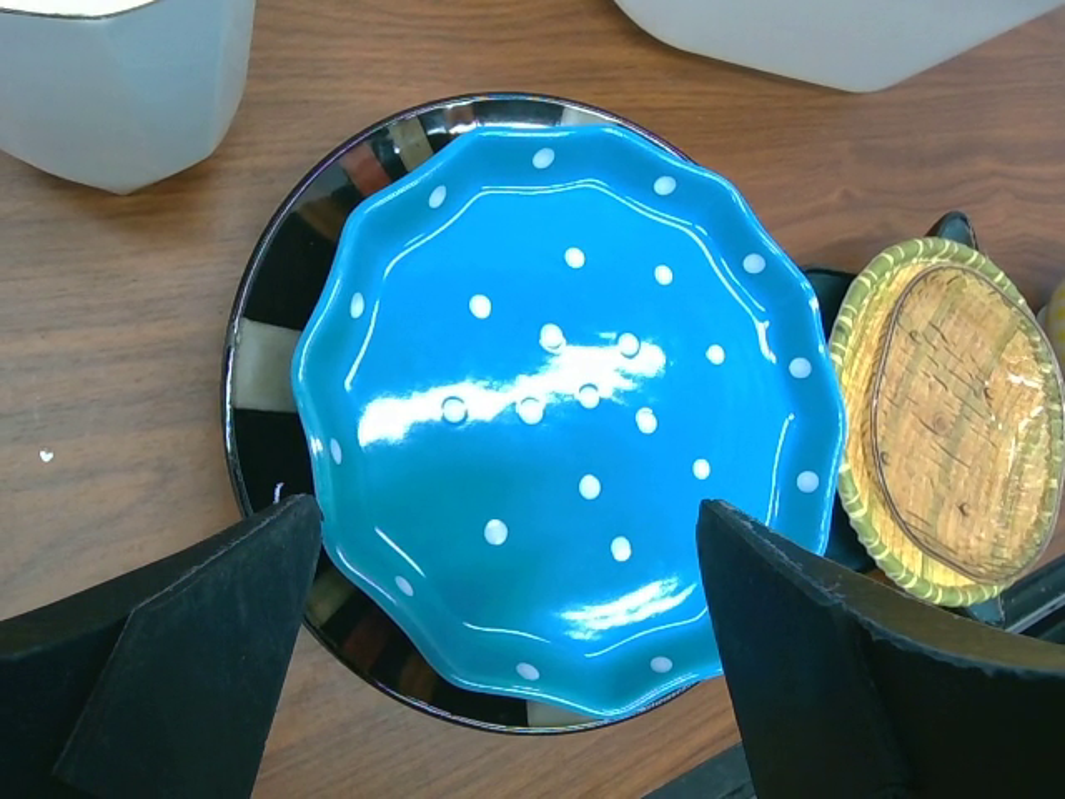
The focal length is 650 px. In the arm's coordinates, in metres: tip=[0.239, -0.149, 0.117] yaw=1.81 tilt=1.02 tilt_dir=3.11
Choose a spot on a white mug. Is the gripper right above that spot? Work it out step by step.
White mug: pixel (120, 90)
Where the gripper would land: (437, 505)
Gap right in the picture ~ -0.085 m
Gap up in the picture ~ 0.092 m
Picture right, in the arm's axes = (cos(yaw), sin(yaw)) = (cos(1.81), sin(1.81)) = (-0.237, 0.972)
Picture up, in the arm's axes = (-sin(yaw), cos(yaw)) = (-0.972, -0.237)
Move = gap right * picture right + gap up * picture up = -0.085 * (-0.237, 0.972) + 0.092 * (-0.972, -0.237) = (-0.069, -0.104) m
New position = tip + move = (0.239, -0.149) + (-0.069, -0.104) = (0.170, -0.253) m
Distance to move = sqrt((-0.069)**2 + (-0.104)**2) = 0.125 m
Lined up (within 0.02 m)? 0.125 >= 0.02, so no
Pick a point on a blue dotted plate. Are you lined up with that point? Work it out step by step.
Blue dotted plate: pixel (559, 348)
Where the gripper would land: (437, 505)
Gap right in the picture ~ 0.043 m
Gap up in the picture ~ 0.053 m
Picture right, in the arm's axes = (cos(yaw), sin(yaw)) = (cos(1.81), sin(1.81)) = (-0.237, 0.972)
Picture up, in the arm's axes = (-sin(yaw), cos(yaw)) = (-0.972, -0.237)
Move = gap right * picture right + gap up * picture up = 0.043 * (-0.237, 0.972) + 0.053 * (-0.972, -0.237) = (-0.062, 0.029) m
New position = tip + move = (0.239, -0.149) + (-0.062, 0.029) = (0.177, -0.120) m
Distance to move = sqrt((-0.062)**2 + 0.029**2) = 0.068 m
Lined up (within 0.02 m)? 0.068 >= 0.02, so no
